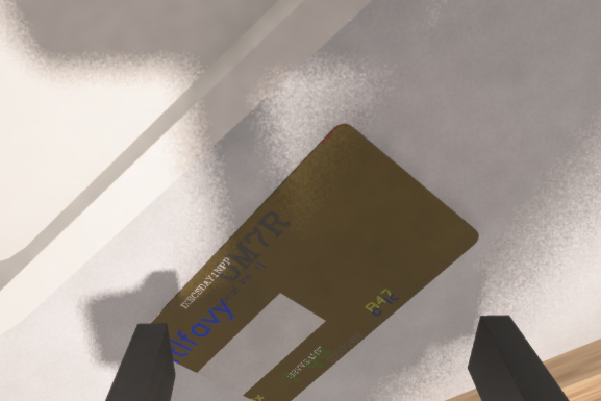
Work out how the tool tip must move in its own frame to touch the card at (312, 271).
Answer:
left by 0.000m, up by 0.000m and forward by 0.025m
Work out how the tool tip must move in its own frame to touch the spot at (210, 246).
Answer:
left by 0.027m, up by 0.010m and forward by 0.024m
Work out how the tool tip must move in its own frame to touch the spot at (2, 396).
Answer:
left by 0.091m, down by 0.040m and forward by 0.018m
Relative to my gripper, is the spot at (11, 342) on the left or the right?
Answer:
left
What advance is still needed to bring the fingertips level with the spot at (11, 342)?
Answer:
approximately 0.019m
